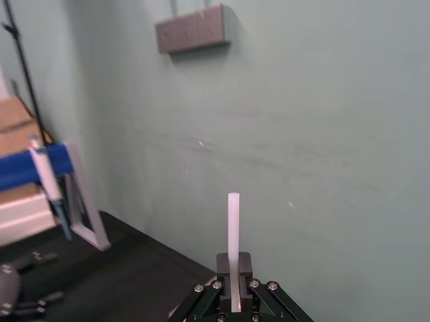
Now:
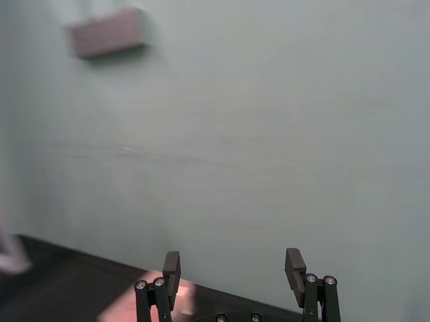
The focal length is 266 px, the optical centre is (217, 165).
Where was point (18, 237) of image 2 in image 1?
[100, 214]
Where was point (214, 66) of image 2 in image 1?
[298, 68]
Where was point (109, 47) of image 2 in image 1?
[192, 45]
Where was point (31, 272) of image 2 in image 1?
[109, 251]
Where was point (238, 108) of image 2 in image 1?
[319, 115]
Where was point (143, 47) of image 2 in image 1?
[225, 45]
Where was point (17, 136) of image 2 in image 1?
[105, 121]
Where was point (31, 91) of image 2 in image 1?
[120, 82]
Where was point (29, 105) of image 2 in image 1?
[117, 94]
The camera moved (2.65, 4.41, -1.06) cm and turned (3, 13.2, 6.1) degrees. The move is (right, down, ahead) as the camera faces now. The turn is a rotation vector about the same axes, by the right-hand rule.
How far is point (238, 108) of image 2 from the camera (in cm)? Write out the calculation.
In image 1: (319, 115)
Lens distortion: small
Without the rotation = (319, 115) rotated by (-3, -13.2, -6.1) degrees = (248, 125)
Disparity in y = 125 - 108 = 17 px
Pixels from centre = 125 - 165 = -40 px
Depth = (focal length × move down - pixels from centre × move ahead) / disparity = (266 × 4.41 - (-40) × (-1.06)) / 17 = (1173.06 - 42.4) / 17 = 1130.66 / 17 = 66.5 cm
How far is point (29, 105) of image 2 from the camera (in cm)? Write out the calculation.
In image 1: (117, 94)
Lens distortion: small
Without the rotation = (117, 94) rotated by (-3, -13.2, -6.1) degrees = (33, 116)
Disparity in y = 116 - 105 = 11 px
Pixels from centre = 116 - 165 = -49 px
Depth = (focal length × move down - pixels from centre × move ahead) / disparity = (266 × 4.41 - (-49) × (-1.06)) / 11 = (1173.06 - 51.94) / 11 = 1121.12 / 11 = 101.9 cm
